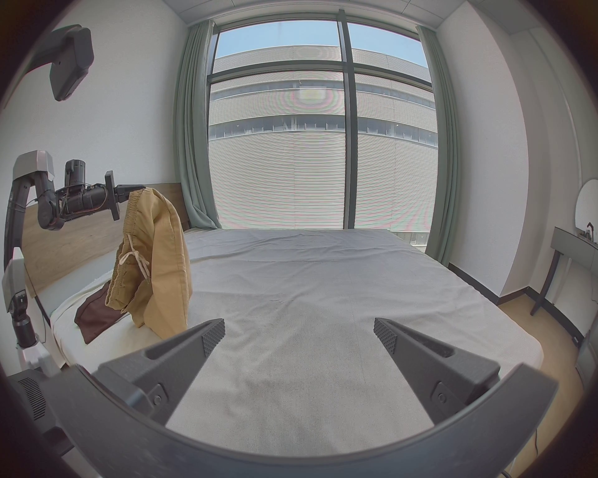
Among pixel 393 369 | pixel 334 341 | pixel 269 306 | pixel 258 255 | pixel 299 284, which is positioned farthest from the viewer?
pixel 258 255

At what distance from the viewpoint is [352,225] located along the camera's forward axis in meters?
1.460

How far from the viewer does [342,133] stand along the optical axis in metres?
1.339

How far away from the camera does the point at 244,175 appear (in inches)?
56.01

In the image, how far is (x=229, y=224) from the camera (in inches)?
60.85

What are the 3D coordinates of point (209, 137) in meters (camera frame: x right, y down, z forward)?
(-0.877, -0.998, 1.299)

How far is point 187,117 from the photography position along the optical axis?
1.083m

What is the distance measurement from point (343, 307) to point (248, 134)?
1586mm

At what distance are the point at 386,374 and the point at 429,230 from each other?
5.794 feet

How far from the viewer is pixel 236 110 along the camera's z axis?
1.244m

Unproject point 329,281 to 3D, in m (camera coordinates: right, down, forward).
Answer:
(0.126, 0.171, 0.629)

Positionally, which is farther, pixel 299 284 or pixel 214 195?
pixel 214 195

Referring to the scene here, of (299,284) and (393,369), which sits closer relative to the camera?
(393,369)

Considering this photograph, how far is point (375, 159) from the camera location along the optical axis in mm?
1295

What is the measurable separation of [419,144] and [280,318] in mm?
1864

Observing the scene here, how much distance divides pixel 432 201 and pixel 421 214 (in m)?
0.190

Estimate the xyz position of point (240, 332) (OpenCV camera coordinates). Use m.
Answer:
(-0.159, 0.257, 0.392)

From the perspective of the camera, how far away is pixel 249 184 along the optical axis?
1.448 m

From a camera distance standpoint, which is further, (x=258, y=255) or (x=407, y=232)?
(x=407, y=232)

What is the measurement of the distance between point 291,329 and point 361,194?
52.18 inches

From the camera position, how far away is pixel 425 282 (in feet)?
1.860

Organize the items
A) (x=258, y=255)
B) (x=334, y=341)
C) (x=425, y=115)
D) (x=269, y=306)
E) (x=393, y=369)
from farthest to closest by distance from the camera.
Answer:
(x=425, y=115), (x=258, y=255), (x=269, y=306), (x=334, y=341), (x=393, y=369)

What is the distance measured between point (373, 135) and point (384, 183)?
1.493 feet
